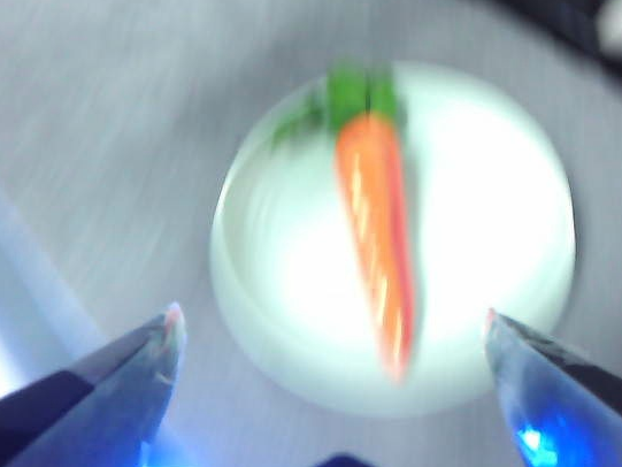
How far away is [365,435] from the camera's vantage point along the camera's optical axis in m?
0.275

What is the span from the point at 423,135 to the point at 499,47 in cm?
8.3

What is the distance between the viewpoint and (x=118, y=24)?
1.325 feet

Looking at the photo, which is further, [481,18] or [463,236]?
[481,18]

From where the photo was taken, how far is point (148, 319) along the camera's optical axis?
1.041 feet

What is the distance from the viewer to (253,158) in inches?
13.44

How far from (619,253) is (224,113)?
0.852 feet

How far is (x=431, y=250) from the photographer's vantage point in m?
0.298

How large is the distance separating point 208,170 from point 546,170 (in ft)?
0.682

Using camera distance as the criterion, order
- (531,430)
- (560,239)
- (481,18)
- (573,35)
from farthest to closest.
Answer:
1. (481,18)
2. (573,35)
3. (560,239)
4. (531,430)

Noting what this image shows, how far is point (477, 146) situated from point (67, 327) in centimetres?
27.4

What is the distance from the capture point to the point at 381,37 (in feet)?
1.175

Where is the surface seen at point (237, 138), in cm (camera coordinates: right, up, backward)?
(-4.9, 6.4, -34.9)

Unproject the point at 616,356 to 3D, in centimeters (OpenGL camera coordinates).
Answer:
(15.8, -6.3, -26.4)

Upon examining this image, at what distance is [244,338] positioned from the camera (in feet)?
0.993

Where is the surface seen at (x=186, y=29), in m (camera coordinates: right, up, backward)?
(-0.093, 0.153, -0.391)

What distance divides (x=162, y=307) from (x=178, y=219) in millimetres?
57

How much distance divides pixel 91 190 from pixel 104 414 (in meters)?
0.304

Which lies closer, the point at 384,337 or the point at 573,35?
the point at 384,337

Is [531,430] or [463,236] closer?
[531,430]

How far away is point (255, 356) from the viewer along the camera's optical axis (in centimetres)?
29.8

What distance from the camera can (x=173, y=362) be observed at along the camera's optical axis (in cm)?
10.4

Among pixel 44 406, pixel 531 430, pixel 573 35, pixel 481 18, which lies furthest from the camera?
pixel 481 18
